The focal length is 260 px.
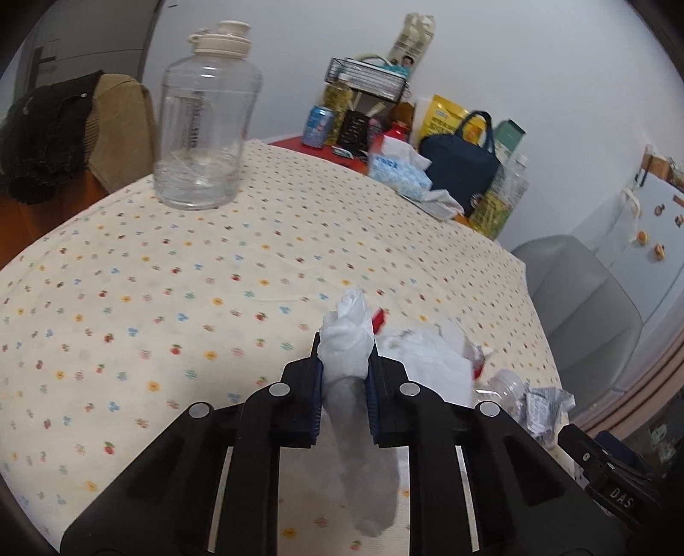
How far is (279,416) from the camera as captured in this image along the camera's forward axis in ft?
0.22

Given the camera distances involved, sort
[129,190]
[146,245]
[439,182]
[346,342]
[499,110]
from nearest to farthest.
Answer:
[346,342] → [146,245] → [129,190] → [439,182] → [499,110]

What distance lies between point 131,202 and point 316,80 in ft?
2.83

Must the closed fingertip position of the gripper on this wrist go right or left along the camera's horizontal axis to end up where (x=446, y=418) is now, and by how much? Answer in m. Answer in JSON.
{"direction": "right", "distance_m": 0.029}

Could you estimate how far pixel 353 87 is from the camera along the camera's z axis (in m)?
0.70

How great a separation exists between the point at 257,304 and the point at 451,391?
0.516 feet

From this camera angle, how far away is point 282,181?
408mm

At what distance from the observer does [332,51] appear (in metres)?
0.71

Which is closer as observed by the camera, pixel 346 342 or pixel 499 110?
pixel 346 342

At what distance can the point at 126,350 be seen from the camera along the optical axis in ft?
0.42

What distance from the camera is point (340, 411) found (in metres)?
0.09

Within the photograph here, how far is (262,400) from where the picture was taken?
0.07 m

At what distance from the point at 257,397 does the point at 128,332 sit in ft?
0.47

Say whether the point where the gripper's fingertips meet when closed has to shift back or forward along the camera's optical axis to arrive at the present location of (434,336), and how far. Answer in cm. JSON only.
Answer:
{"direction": "forward", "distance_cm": 4.6}

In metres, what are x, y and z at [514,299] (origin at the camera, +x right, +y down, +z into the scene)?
(0.303, 0.044, 0.388)

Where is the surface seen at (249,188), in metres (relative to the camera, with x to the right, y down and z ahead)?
(-0.133, -0.123, 0.352)

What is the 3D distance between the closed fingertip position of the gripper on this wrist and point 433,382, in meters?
0.06

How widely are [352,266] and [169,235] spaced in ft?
0.66

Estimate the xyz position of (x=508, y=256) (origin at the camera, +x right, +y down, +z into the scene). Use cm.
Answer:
(39.2, -4.1, 52.9)

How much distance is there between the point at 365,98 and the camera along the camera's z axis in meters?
0.72

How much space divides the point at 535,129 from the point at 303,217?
1.00 meters

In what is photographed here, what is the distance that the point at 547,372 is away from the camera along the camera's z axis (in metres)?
0.27

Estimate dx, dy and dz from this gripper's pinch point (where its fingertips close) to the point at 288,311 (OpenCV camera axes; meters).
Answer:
(-0.044, -0.004, 0.082)

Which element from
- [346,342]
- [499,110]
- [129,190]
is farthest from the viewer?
[499,110]

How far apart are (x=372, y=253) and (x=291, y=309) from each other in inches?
5.72

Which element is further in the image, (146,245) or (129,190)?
(129,190)

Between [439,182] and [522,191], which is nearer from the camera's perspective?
[522,191]
